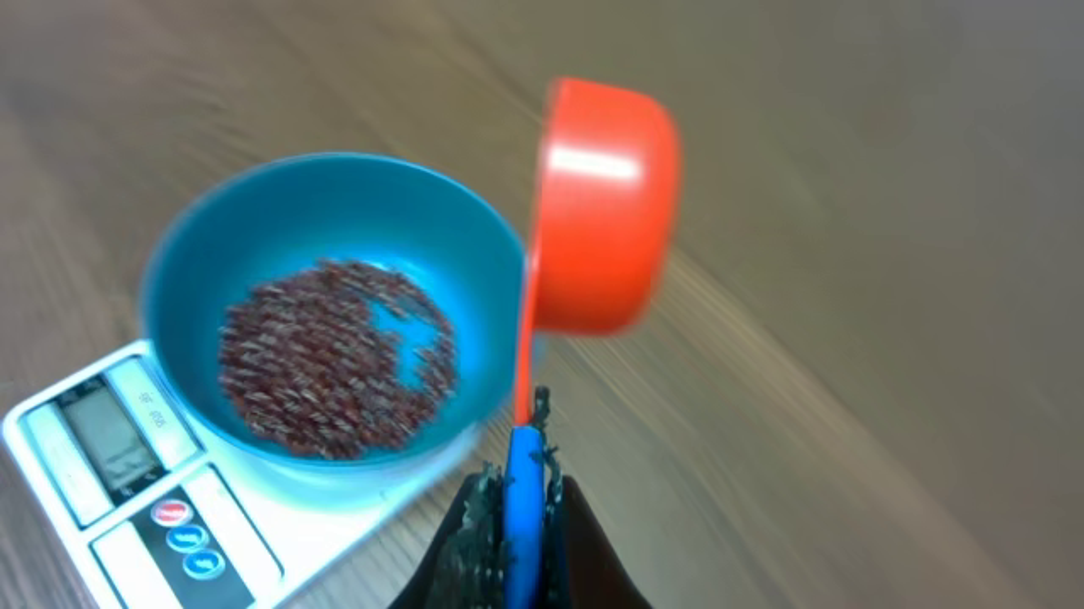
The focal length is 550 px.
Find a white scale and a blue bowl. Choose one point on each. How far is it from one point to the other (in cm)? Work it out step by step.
White scale: pixel (200, 526), depth: about 25.1 cm
Blue bowl: pixel (341, 205), depth: about 30.5 cm
Difference in the image plane: about 16.4 cm
Depth difference = 30.5 - 25.1 = 5.4 cm
Total distance = sqrt(difference in the image plane^2 + depth difference^2) = sqrt(16.4^2 + 5.4^2) = 17.3 cm
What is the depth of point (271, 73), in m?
0.461
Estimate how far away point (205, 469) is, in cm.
26.3
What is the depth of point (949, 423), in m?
0.378
